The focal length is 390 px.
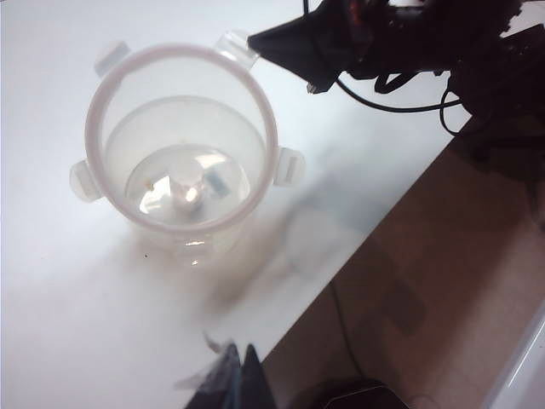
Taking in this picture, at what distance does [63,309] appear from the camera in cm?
35.6

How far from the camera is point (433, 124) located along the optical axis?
551mm

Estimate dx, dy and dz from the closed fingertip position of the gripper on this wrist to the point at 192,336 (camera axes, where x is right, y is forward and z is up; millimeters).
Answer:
(-73, 272, -87)

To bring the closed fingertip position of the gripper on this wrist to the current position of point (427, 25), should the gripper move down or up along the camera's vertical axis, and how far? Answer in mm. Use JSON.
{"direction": "up", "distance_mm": 186}

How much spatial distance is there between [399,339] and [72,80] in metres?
1.103

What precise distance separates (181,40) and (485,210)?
4.369 feet

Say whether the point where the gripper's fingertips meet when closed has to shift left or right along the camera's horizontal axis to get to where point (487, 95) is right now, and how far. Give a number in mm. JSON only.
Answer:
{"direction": "right", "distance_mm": 189}

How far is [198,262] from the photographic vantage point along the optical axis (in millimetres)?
399

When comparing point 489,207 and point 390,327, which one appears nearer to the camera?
point 390,327

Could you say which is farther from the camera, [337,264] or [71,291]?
[337,264]

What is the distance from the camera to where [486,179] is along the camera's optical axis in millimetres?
1540

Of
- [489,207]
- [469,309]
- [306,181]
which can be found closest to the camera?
[306,181]

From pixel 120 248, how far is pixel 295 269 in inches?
7.10

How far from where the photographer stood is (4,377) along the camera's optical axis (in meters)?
0.324

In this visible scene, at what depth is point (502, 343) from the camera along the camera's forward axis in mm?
1249

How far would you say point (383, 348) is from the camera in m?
1.167

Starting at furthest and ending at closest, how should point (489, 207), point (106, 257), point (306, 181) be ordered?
point (489, 207), point (306, 181), point (106, 257)

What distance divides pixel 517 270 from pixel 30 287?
1489 mm

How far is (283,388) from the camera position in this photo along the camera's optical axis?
106.5cm

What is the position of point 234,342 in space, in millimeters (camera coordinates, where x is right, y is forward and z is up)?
(-43, 372, -131)

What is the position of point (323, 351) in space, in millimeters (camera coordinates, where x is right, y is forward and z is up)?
(126, 1128, -425)

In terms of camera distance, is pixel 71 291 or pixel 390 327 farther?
pixel 390 327

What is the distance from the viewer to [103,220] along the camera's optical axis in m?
0.400

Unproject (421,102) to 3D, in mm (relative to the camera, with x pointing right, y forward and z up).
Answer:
(208, 567, 150)

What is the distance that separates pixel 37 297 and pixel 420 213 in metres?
1.282

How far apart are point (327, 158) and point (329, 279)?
15.8cm

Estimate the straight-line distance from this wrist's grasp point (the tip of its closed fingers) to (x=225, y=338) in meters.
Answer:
0.294
